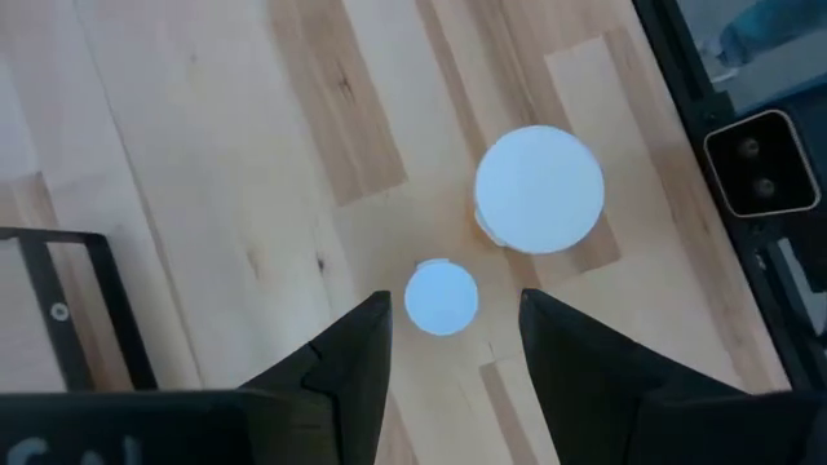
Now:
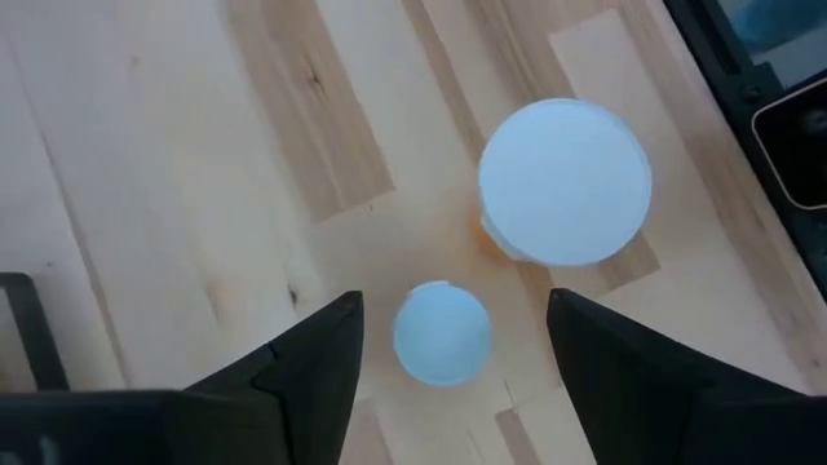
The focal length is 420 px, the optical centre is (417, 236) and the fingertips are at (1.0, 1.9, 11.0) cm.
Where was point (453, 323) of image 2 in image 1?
[450, 292]
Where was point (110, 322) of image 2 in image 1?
[170, 278]
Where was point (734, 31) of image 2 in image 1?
[702, 63]
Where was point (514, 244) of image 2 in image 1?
[499, 236]
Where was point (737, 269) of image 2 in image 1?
[684, 262]
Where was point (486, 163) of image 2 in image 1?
[483, 168]
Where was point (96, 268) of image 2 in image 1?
[160, 235]
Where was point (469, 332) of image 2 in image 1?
[462, 300]
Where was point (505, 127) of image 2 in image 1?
[498, 146]
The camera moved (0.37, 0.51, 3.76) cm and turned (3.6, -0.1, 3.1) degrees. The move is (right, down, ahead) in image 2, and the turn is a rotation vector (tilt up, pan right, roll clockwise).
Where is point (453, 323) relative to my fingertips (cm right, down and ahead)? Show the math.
In image 1: (450, 292)
Lens distortion: small
Corrected for the turn = (450, 292) rotated by (-3.6, 0.1, -3.1) degrees = (455, 317)
Parallax in y = 317 - 323 = -6 px, too small to triangulate
Depth by eye ≈ 11.0 cm
Right of the camera = (x - centre x) × depth / focal length = (453 - 417) × 11.0 / 420 = 0.9 cm
Down from the camera = (y - centre y) × depth / focal length = (323 - 236) × 11.0 / 420 = 2.3 cm
Offset = (right, down, depth) - fingertips = (0.9, 2.3, 11.0) - (1.0, 1.9, 11.0) = (-0.1, 0.4, 0.0) cm
Is that point where the fingertips would close? yes
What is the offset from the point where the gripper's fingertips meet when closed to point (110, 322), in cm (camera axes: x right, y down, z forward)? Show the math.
In image 1: (170, 278)
Lens distortion: small
Corrected for the turn = (170, 278) rotated by (-3.6, 0.1, -3.1) degrees = (172, 318)
Parallax in x = 172 - 110 = 62 px
Pixels from centre = 172 - 417 = -245 px
Depth = (focal length × move right - pixels from centre × move ahead) / parallax = (420 × 0.37 - (-245) × 3.76) / 62 = (155.4 - (-921.2)) / 62 = 1076.6 / 62 = 17.4 cm
Right of the camera ≈ -12.9 cm
Down from the camera ≈ 3.6 cm
Offset = (right, down, depth) - fingertips = (-12.9, 3.6, 17.4) - (1.0, 1.9, 11.0) = (-13.9, 1.7, 6.4) cm
Is that point where the fingertips would close? no
